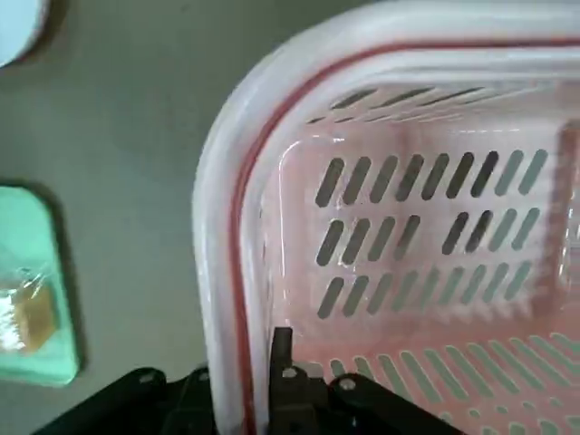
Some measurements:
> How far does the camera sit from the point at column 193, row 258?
0.387 m.
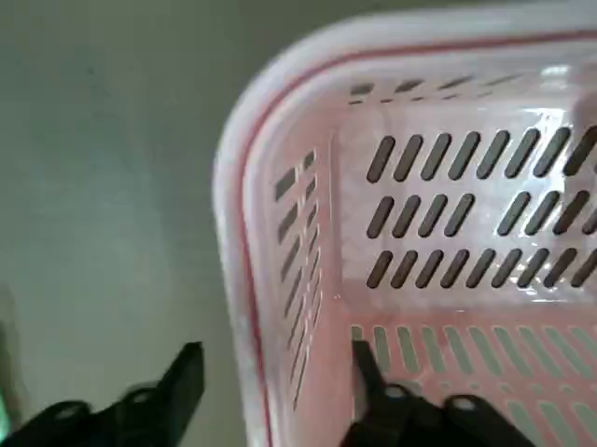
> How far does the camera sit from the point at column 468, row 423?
0.090 m.
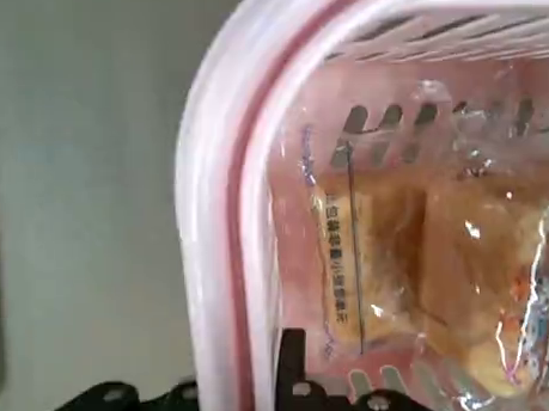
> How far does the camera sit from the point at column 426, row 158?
0.227 m.
